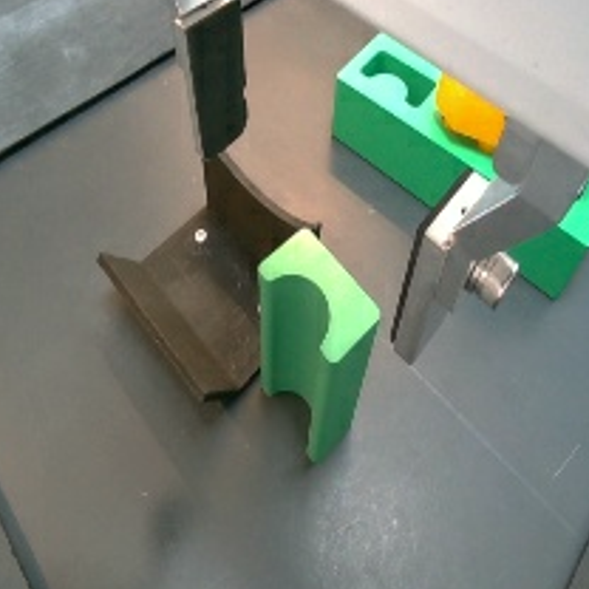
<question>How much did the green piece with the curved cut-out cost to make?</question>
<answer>Can't tell from the photo</answer>
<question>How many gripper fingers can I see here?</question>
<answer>Two</answer>
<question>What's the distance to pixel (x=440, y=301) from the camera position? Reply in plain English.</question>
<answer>120 millimetres.</answer>
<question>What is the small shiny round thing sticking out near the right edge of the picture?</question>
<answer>A metal screw or knob</answer>
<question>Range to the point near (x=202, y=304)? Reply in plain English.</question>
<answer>Maybe 335 millimetres.</answer>
